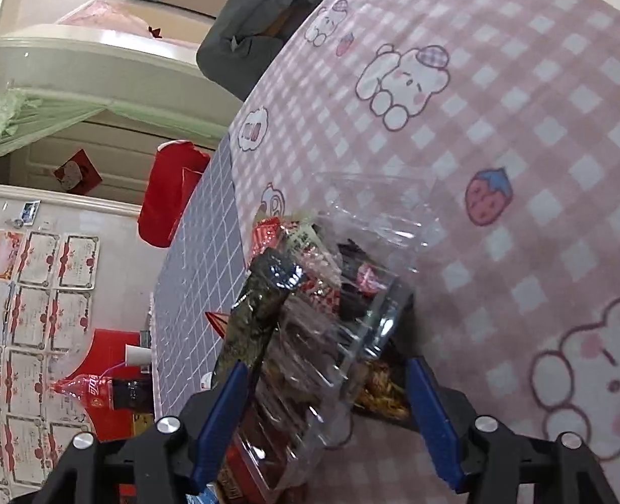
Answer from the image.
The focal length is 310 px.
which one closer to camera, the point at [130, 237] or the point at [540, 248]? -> Going with the point at [540, 248].
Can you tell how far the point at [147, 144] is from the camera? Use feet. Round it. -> About 6 feet.
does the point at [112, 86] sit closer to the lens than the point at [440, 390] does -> No.
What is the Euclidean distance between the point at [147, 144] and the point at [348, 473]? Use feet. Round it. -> Around 8 feet, point to point.
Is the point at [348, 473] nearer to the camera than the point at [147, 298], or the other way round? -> Looks like the point at [348, 473].
